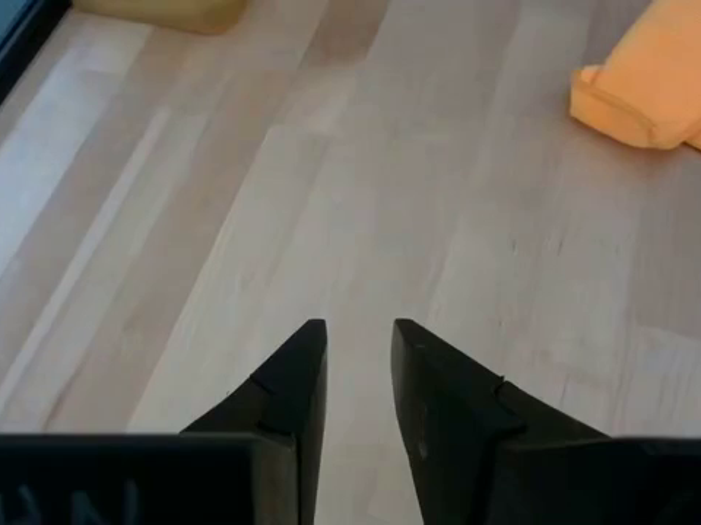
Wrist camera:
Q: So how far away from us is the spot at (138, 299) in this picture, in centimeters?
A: 28.6 cm
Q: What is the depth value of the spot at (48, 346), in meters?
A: 0.279 m
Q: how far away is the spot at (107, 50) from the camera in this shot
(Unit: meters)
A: 0.381 m
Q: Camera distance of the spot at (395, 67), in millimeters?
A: 340 mm
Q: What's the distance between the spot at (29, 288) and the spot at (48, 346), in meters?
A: 0.047 m
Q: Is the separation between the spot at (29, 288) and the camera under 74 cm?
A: Yes
